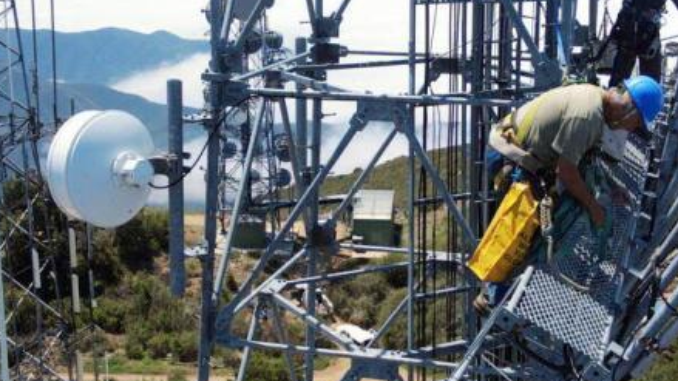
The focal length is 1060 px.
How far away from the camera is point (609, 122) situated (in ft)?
22.0

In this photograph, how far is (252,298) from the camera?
8496mm

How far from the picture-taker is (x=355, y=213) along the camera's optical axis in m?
29.7

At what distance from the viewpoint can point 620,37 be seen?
824 centimetres

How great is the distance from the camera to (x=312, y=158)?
9.34m

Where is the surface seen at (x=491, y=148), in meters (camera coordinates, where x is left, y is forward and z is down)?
(-1.05, 7.31, -0.29)

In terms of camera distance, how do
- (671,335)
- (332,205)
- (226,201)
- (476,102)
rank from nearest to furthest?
(671,335)
(476,102)
(332,205)
(226,201)

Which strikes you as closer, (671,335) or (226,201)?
(671,335)

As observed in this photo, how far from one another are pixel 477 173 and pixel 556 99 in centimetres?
230

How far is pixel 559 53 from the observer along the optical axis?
7.80 metres

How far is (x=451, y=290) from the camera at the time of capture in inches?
345

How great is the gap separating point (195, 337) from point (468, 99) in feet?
85.0

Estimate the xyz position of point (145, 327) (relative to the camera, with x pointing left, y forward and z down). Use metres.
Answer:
(6.08, 33.29, 4.33)

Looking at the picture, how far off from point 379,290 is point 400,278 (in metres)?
1.30

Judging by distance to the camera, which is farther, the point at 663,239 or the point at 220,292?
the point at 220,292

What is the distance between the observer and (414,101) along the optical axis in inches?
299

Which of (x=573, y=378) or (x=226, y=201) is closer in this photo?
(x=573, y=378)

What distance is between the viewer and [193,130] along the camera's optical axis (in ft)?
30.6

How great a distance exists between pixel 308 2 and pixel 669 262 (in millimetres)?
3946

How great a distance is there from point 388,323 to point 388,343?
17.4 meters

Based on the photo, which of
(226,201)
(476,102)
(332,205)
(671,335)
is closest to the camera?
(671,335)

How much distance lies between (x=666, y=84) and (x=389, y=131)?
199 cm

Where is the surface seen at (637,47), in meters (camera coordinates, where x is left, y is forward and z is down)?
(-2.31, 8.23, -1.11)
